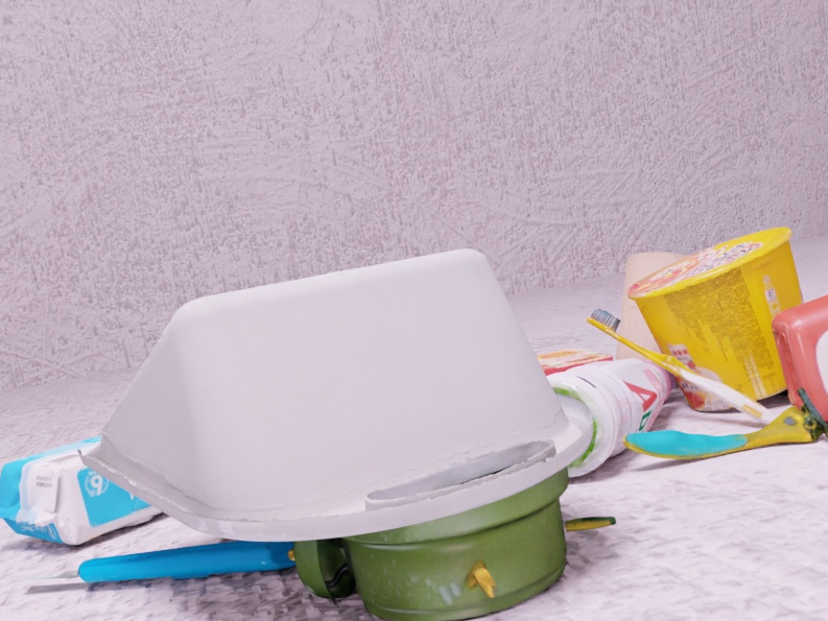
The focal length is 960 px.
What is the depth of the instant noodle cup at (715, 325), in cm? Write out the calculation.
Edge pixels: (628, 297), (802, 298)
Real size across the line of sight ≈ 13.9 cm
Size in pixels = √((802 - 628)² + (298 - 297)²) = 174 px
Distance from the camera = focal length × real size / size in pixels = 960 × 13.9 / 174 = 76.7 cm
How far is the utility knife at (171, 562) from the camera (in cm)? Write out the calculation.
Edge pixels: (50, 578), (293, 553)
Real size across the line of sight ≈ 14.2 cm
Size in pixels = √((293 - 50)² + (578 - 553)²) = 244 px
Distance from the camera = focal length × real size / size in pixels = 960 × 14.2 / 244 = 55.9 cm
